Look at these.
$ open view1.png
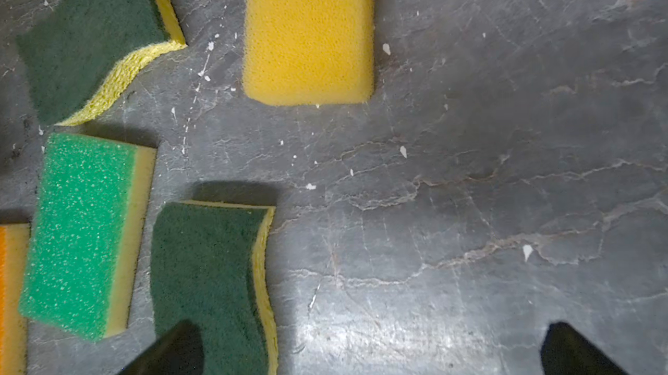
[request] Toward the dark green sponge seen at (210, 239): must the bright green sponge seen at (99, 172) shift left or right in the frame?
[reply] Right.
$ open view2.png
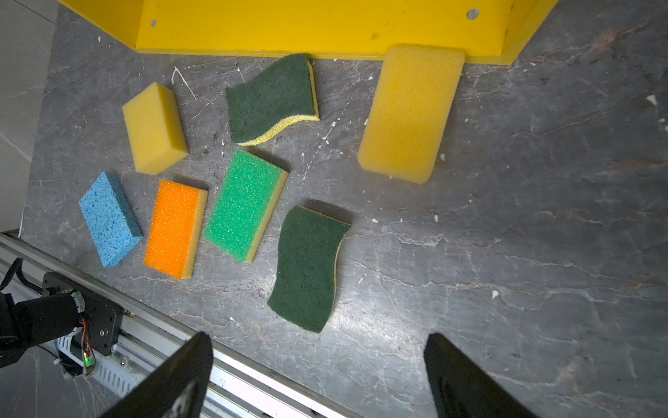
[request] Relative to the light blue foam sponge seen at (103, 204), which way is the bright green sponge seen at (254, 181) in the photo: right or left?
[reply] Right.
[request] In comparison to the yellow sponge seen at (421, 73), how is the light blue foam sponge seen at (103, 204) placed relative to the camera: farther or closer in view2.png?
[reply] Farther.
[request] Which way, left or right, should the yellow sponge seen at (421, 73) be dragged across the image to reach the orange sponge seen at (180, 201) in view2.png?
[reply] Left.
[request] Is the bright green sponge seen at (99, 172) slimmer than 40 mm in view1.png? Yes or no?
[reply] No.
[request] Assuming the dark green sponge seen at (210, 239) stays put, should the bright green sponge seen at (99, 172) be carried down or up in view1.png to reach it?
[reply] Down.
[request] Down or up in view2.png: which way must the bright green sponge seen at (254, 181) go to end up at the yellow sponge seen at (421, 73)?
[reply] Up.
